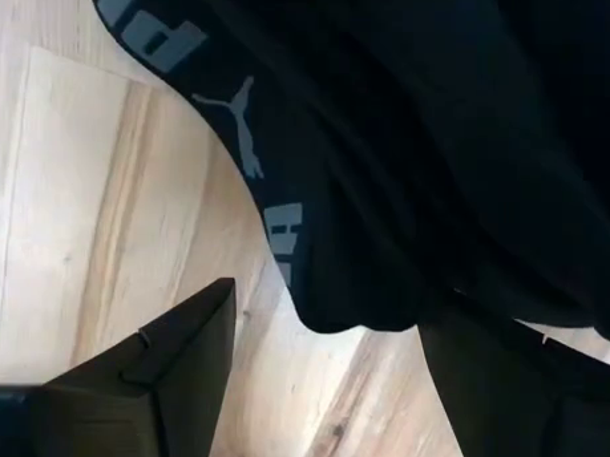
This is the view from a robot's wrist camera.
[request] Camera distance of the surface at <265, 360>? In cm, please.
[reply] about 15.0 cm
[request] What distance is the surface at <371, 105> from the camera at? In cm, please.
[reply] about 11.2 cm
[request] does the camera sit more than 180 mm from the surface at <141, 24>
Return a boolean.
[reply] false
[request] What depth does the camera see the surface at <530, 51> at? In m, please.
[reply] about 0.110 m
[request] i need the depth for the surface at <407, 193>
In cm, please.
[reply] about 11.6 cm
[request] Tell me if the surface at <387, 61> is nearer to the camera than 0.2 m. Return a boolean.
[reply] true
